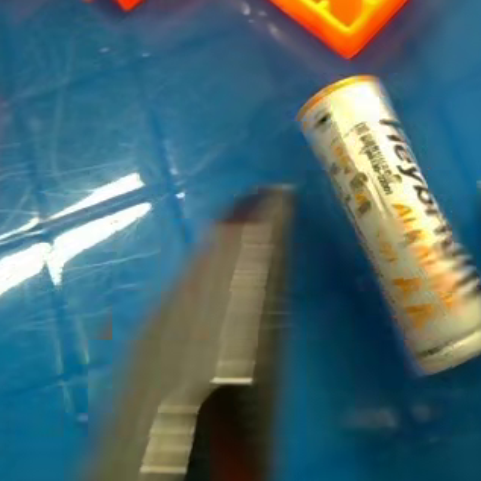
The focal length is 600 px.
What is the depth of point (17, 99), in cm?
12.5
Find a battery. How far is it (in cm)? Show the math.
Position in the image: (439, 299)
Edge pixels: (331, 84), (468, 359)
Apparent size = √((468 - 331)² + (359 - 84)²) = 307 px
True size ≈ 5.1 cm
Depth = focal length × true size / apparent size = 600 × 5.1 / 307 = 10.0 cm
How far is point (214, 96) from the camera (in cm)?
12.3
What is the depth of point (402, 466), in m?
0.097
